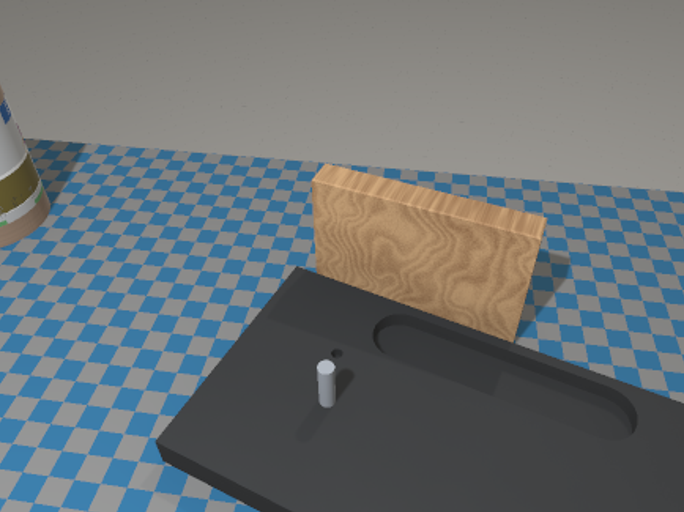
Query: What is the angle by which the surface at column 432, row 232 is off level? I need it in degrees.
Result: 90 deg
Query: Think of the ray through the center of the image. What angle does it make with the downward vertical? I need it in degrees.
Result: 47 deg
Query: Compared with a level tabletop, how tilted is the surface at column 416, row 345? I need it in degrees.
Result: 0 deg
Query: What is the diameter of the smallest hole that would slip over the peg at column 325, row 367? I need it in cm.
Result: 0.8 cm
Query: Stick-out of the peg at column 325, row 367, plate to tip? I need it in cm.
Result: 2.5 cm
